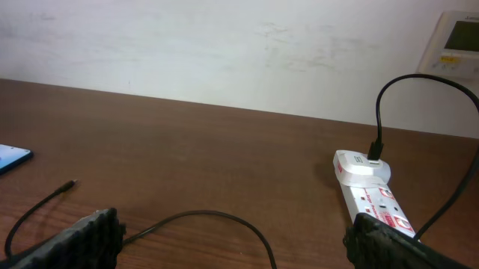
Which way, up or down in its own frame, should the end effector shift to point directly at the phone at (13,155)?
down
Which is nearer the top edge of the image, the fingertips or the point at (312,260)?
the fingertips
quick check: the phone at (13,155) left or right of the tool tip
left
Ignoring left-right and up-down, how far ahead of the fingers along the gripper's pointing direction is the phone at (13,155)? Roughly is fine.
0.25 m
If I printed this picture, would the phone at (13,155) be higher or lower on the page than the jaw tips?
higher
